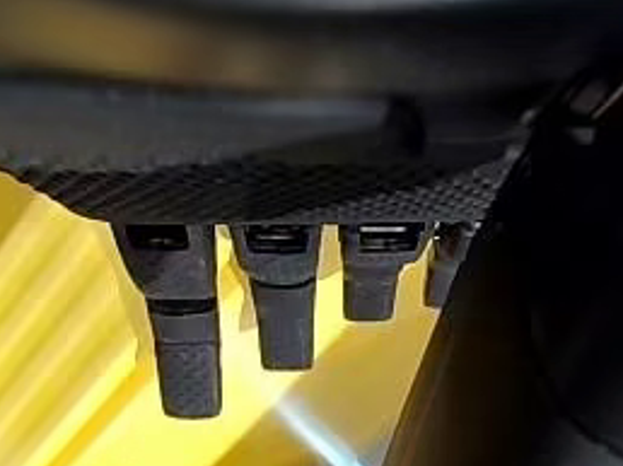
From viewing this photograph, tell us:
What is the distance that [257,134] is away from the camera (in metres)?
0.065

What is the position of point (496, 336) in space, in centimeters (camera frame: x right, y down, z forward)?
(1.5, 0.9, 5.9)

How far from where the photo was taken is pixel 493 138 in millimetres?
63

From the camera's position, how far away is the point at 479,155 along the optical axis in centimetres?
6.7

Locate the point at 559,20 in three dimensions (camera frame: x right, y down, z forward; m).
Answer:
(0.017, -0.014, 0.052)

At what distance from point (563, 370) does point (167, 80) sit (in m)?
0.038

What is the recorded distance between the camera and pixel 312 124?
0.063 metres

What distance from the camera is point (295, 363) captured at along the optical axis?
7.45 inches

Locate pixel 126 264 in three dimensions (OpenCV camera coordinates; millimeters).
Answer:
(-33, 6, 136)

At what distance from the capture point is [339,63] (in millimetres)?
57

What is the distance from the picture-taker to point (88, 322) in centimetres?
19.3

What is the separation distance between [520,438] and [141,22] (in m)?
0.043

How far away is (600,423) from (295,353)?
0.136 metres

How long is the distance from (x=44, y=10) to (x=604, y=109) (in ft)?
0.134

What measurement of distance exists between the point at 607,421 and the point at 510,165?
0.078ft

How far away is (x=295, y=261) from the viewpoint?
14.6 cm

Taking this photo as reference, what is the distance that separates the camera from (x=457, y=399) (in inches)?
2.46
